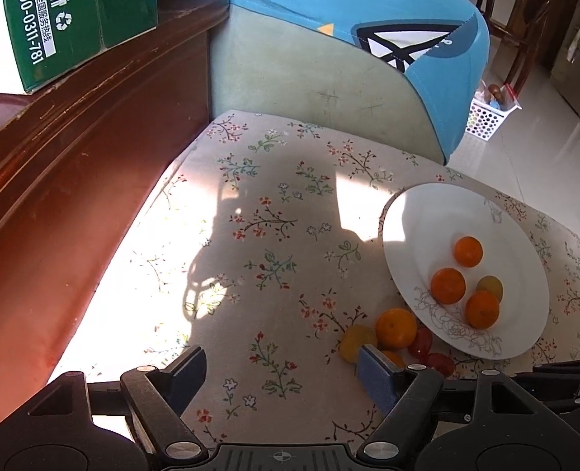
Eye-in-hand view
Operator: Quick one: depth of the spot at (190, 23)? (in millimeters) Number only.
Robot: 254
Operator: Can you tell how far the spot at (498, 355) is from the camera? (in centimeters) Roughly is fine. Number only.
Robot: 24
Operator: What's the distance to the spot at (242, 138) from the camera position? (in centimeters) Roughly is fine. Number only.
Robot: 39
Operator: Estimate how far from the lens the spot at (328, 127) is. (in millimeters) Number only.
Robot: 412
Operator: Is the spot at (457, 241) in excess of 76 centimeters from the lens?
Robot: No.
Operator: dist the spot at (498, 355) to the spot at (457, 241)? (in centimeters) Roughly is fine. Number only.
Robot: 13
